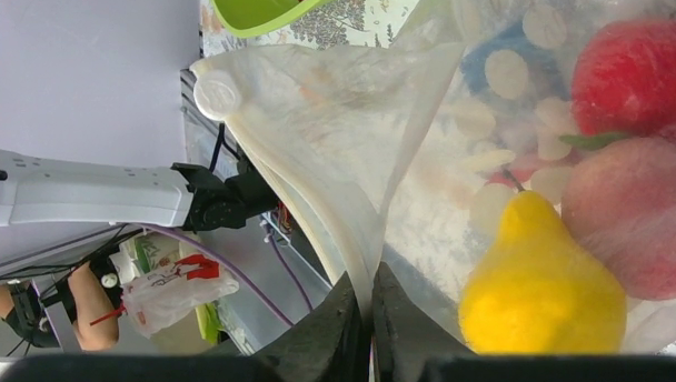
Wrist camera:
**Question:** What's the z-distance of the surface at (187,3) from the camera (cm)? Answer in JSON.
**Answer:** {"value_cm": 80.4}

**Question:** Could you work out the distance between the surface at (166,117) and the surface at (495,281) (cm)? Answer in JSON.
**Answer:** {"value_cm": 79.2}

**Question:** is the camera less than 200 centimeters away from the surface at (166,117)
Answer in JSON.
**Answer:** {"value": true}

